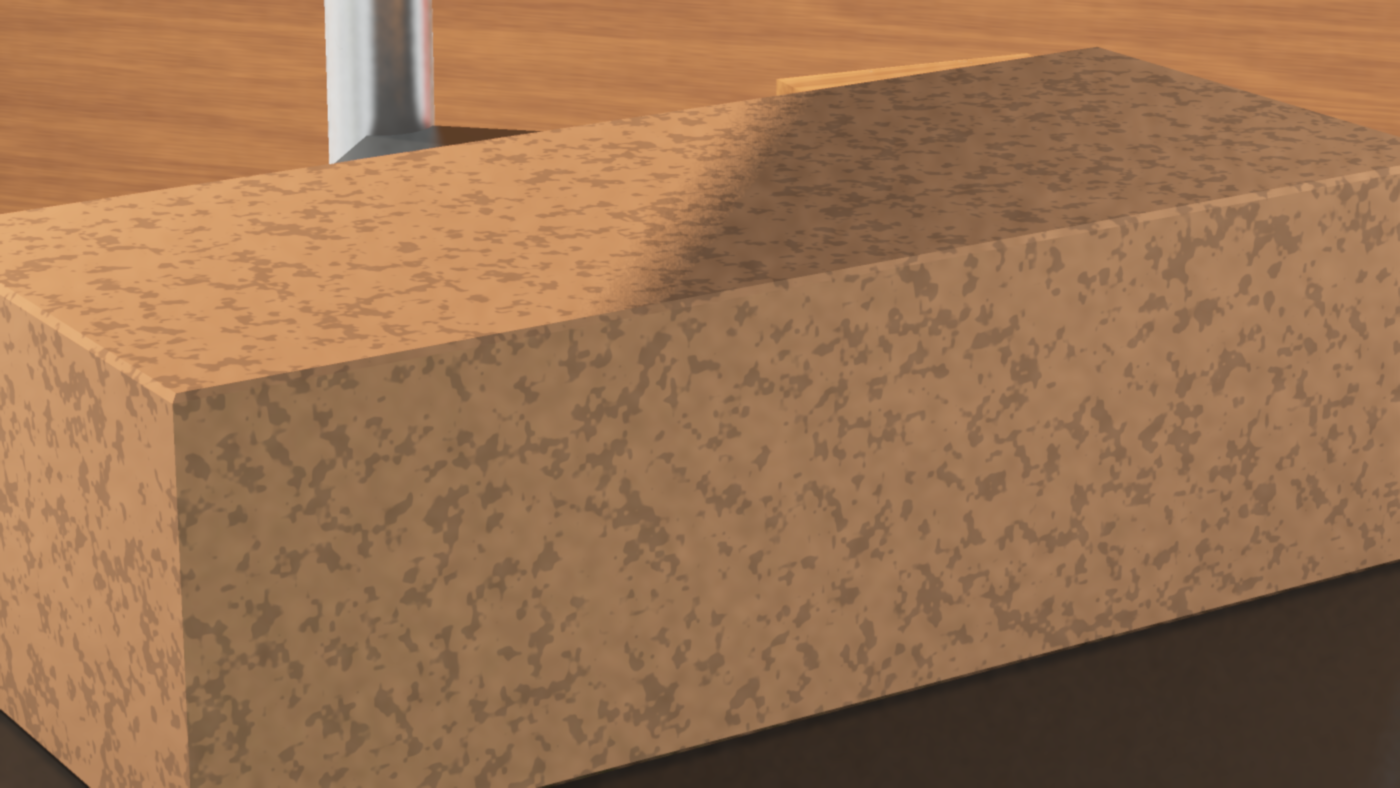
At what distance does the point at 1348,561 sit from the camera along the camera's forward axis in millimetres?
466

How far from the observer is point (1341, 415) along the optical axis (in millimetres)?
458

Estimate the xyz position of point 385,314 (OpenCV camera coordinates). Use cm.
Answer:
(-3.5, -0.9, 38.9)

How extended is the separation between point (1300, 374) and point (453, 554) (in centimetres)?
12.4

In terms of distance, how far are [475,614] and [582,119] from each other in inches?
131.10

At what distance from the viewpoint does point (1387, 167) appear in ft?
1.480

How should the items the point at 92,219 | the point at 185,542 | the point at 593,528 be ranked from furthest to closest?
the point at 92,219 > the point at 593,528 > the point at 185,542

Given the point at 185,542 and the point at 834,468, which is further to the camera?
the point at 834,468

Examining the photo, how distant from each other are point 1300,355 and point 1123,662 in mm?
47

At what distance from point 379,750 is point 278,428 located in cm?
4.1

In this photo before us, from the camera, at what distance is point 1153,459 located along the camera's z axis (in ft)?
1.447

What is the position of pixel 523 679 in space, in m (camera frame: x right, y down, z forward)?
(-0.020, 0.032, 0.396)

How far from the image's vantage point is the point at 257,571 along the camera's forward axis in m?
0.373

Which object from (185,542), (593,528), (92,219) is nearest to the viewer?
(185,542)

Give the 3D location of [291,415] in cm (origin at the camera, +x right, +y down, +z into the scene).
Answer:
(-4.3, 0.2, 37.0)

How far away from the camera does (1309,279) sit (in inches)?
17.62

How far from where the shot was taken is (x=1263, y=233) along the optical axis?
44.1cm

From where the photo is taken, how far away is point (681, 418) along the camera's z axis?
399mm

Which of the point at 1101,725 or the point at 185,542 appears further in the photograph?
the point at 1101,725

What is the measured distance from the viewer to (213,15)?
379.5 centimetres

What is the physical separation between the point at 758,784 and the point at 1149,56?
10.338ft

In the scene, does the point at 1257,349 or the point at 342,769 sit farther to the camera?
the point at 1257,349
